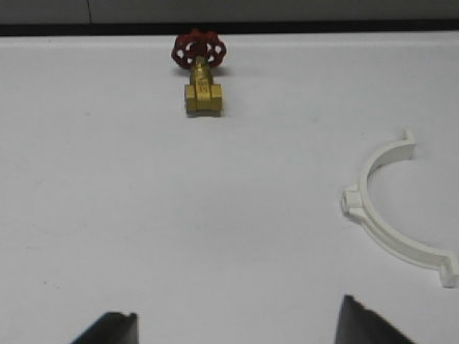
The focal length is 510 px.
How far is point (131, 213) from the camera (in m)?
0.409
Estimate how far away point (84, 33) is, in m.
0.539
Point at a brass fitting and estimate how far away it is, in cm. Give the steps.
Pixel: (201, 92)
Opposite edges: (185, 84), (220, 84)
Size in the image = 220 − 185 = 35 px
Real size ≈ 3.1 cm
Distance from the camera = focal length × real size / size in the image = 510 × 3.1 / 35 = 45.2 cm
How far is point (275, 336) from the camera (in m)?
0.357
